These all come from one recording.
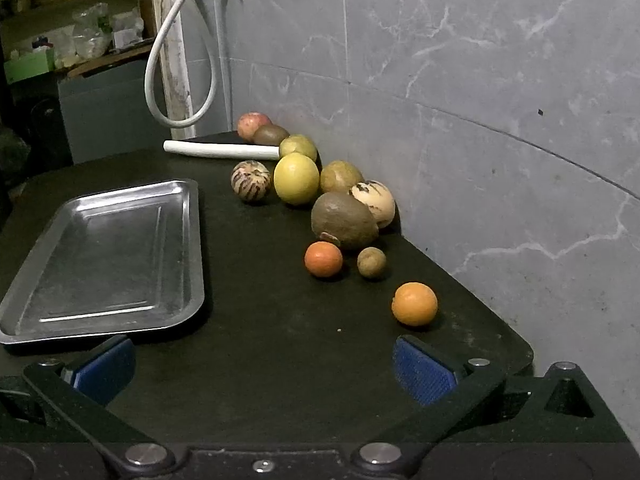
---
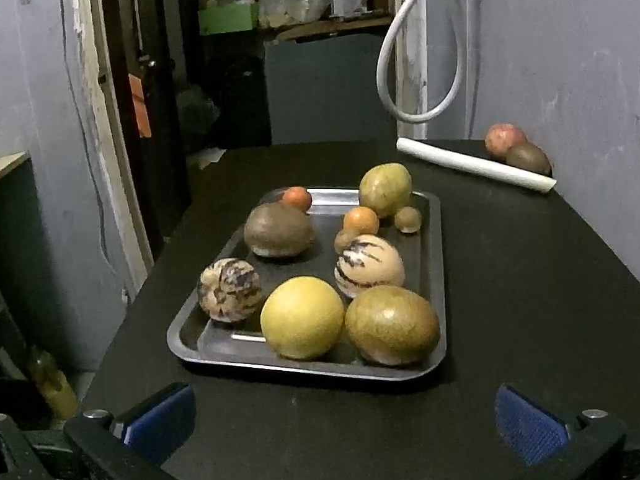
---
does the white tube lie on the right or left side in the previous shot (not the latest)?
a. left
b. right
a.
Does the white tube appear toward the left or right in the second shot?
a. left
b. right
b.
